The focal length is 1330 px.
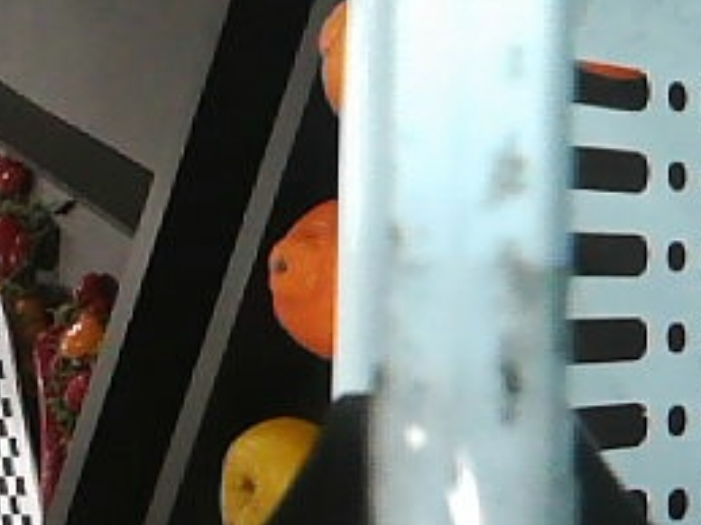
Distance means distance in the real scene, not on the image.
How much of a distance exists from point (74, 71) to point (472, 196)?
106.4 centimetres

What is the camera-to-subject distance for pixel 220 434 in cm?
83.5

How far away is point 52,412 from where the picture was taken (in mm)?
1037

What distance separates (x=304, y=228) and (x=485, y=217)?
0.671 meters

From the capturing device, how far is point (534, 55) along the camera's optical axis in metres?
0.079

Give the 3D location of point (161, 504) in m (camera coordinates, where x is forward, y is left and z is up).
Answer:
(0.847, 0.114, -0.147)

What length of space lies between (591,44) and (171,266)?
2.123 ft

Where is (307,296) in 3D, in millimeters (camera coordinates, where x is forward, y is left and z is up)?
(731, 23, -18)

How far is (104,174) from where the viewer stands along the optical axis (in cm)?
103.2

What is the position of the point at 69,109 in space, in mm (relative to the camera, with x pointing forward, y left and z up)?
(1107, 229, 125)

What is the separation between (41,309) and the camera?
3.558 feet

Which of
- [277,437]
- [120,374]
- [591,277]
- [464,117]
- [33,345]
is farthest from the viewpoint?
[33,345]

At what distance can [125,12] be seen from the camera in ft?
3.462

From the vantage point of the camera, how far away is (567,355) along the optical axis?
82 millimetres

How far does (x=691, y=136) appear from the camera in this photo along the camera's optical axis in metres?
0.282

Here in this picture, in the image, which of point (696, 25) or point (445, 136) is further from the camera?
point (696, 25)

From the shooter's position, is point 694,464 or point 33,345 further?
point 33,345

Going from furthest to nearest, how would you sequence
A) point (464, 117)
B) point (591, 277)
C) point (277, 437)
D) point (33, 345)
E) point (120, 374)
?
point (33, 345), point (120, 374), point (277, 437), point (591, 277), point (464, 117)

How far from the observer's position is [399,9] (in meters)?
0.084

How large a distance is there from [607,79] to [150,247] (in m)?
0.631

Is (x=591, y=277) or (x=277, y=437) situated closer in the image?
(x=591, y=277)

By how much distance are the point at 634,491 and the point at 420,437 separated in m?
0.205

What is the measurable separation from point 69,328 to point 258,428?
0.287 metres
